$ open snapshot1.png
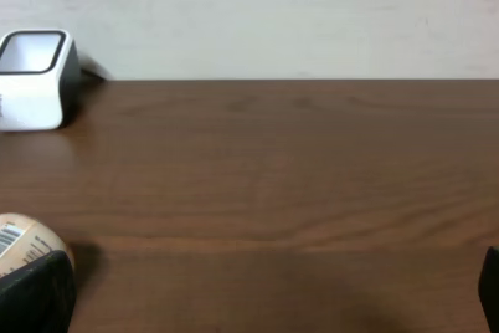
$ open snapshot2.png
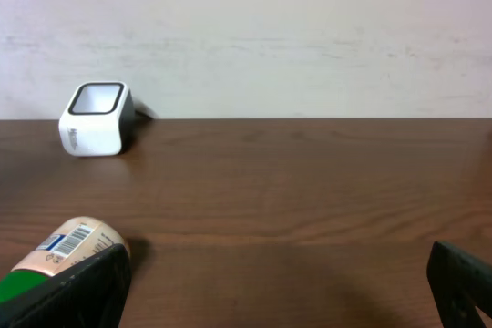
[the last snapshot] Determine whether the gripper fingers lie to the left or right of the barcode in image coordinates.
right
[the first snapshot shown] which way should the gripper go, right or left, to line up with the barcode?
left
